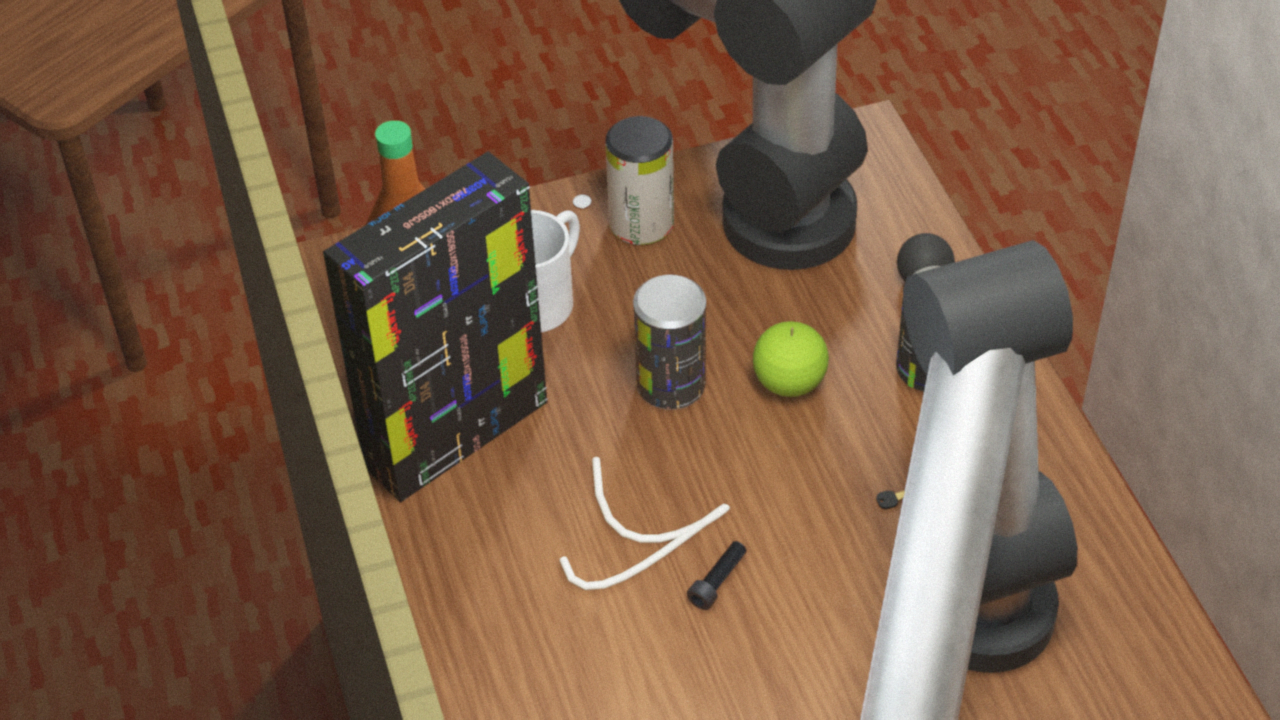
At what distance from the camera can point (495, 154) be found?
3197mm

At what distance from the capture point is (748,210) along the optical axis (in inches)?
82.30

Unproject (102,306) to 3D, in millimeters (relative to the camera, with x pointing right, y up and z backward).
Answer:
(-762, 76, -3007)

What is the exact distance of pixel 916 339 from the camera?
1.658 m

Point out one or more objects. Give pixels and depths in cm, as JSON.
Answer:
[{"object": "can", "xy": [640, 180], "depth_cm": 206.9}, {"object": "ball", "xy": [923, 254], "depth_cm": 205.1}]

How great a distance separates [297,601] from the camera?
8.737ft

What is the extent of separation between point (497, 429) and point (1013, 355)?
557mm

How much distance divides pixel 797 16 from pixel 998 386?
44.9cm

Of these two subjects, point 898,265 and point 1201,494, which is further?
point 1201,494

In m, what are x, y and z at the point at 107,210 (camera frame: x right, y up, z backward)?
(-0.787, 0.221, -3.135)

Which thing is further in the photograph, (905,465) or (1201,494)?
(1201,494)

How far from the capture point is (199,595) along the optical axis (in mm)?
2672

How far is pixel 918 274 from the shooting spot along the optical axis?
161.7 centimetres

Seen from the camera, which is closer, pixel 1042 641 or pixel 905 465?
pixel 1042 641

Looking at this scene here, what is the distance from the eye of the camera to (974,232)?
3.065 meters

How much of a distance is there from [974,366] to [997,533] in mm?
177

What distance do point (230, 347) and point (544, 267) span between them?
1064 millimetres

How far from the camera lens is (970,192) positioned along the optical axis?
3.120 meters
